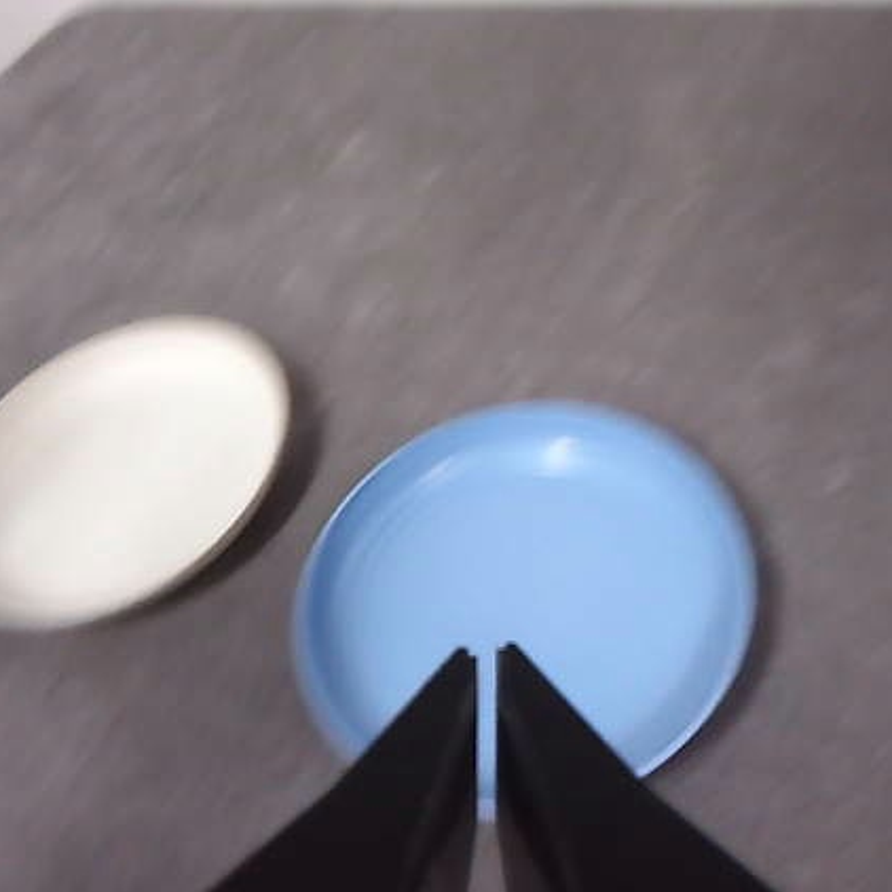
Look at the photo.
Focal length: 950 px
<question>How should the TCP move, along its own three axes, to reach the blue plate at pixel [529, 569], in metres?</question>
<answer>Right by 0.022 m, down by 0.139 m, forward by 0.286 m.</answer>
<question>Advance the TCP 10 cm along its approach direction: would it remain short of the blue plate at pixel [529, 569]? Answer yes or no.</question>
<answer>Yes.</answer>
